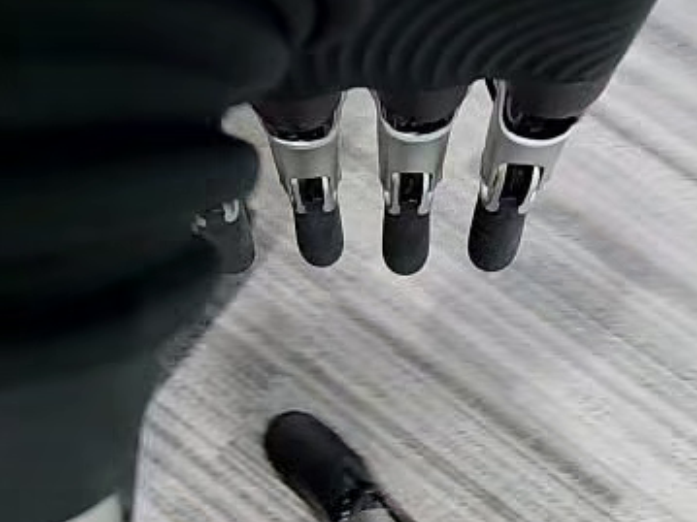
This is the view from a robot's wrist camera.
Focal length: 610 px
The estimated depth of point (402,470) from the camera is 552 mm.
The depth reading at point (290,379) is 591 mm.
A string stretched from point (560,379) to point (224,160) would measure 560 mm.
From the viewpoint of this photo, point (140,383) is 70 mm away.
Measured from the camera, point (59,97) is 54 mm away.
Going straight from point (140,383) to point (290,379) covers 532 mm.
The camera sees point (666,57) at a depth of 695 mm.
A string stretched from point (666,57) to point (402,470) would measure 522 mm.
